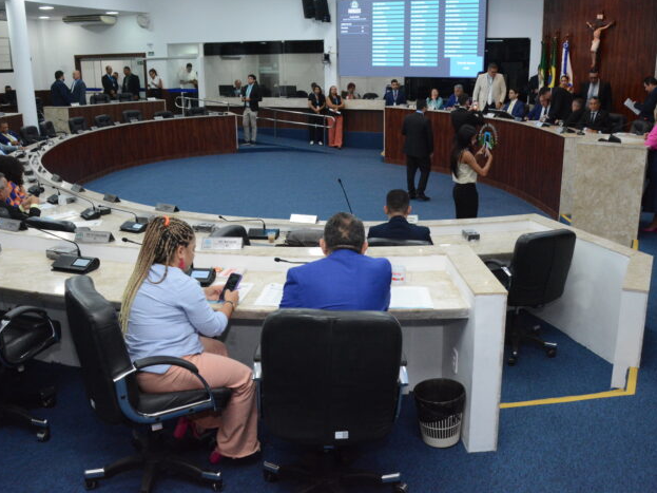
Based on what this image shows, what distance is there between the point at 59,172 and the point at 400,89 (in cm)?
705

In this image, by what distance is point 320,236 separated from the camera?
3837mm

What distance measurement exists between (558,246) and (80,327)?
2641 millimetres

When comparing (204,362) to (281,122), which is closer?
(204,362)

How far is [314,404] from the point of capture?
232 centimetres

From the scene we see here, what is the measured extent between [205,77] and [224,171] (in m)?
5.97

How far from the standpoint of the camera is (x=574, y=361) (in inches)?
154

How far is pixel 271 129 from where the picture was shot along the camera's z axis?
1583cm

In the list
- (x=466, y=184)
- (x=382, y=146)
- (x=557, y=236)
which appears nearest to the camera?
(x=557, y=236)

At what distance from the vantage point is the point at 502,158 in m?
9.46

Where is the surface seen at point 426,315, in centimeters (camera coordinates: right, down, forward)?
(42, 30, 285)

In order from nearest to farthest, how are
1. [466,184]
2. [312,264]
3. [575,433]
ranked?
[312,264], [575,433], [466,184]

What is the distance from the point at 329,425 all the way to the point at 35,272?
199 cm

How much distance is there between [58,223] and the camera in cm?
413

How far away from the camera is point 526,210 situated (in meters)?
8.25

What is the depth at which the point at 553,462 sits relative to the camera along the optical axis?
2.92 metres

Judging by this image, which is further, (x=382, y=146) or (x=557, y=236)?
(x=382, y=146)

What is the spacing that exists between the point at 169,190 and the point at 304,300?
297 inches

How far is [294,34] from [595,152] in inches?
410

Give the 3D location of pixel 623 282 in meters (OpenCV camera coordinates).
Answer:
(1.60, 0.19, 3.58)

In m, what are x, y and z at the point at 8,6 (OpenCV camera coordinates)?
(-5.67, -4.24, 11.54)

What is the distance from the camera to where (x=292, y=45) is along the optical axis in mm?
15363

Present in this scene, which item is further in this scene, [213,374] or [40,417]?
[40,417]
